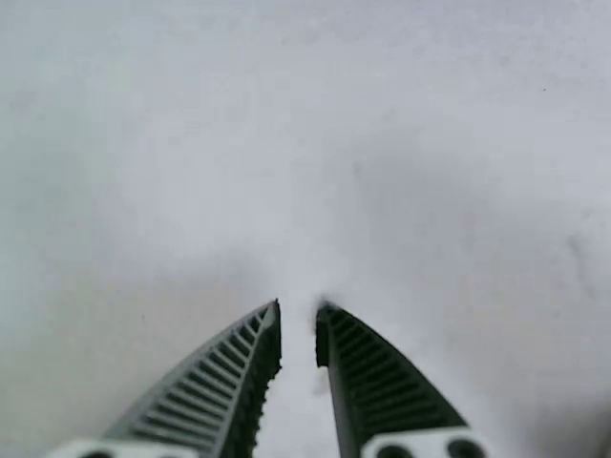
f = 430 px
Q1. Quick one: depth of pixel (240, 281), in cm?
A1. 16.6 cm

Q2. distance from camera to pixel (441, 260), in cm?
A2. 17.3 cm

Q3. Depth to pixel (491, 37), please. (Unit: cm)
A3. 20.5 cm

